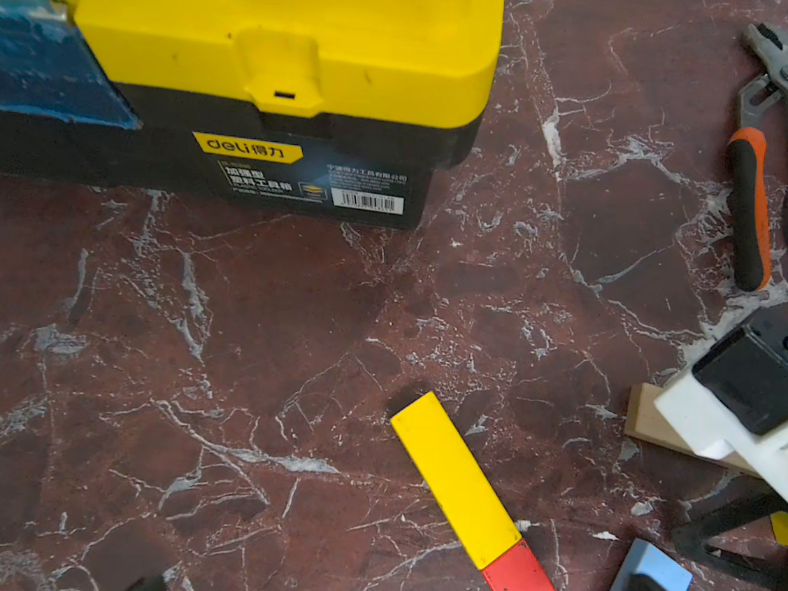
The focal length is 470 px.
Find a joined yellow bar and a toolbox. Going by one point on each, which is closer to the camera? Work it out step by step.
Joined yellow bar: at (473, 510), depth ≈ 26.1 cm
Toolbox: at (259, 58), depth ≈ 16.8 cm
Compare the depths: 16.8 < 26.1
Closer: toolbox
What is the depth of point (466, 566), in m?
0.268
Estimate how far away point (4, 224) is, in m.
0.304
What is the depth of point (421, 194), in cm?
26.0
